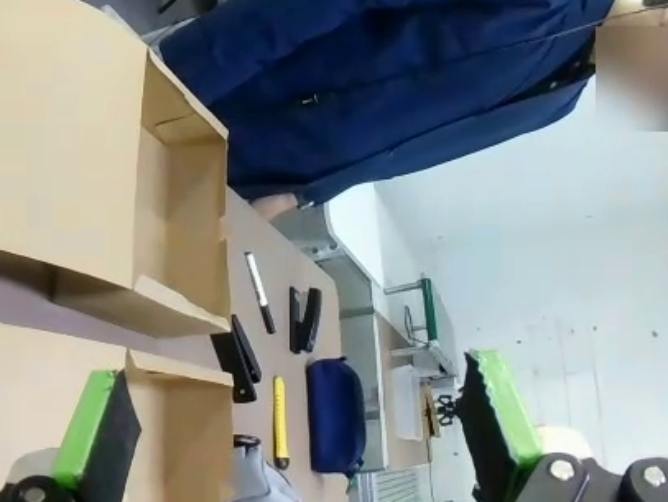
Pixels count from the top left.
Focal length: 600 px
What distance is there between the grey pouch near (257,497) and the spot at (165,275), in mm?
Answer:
approximately 291 millimetres
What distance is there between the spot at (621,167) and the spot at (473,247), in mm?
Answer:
approximately 1217 millimetres
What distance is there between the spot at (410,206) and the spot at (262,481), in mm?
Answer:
approximately 3502 millimetres
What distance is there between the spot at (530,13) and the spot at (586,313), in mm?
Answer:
approximately 3363 millimetres
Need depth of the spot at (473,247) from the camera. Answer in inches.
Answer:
approximately 167.7 inches
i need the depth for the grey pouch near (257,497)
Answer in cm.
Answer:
approximately 67.9 centimetres
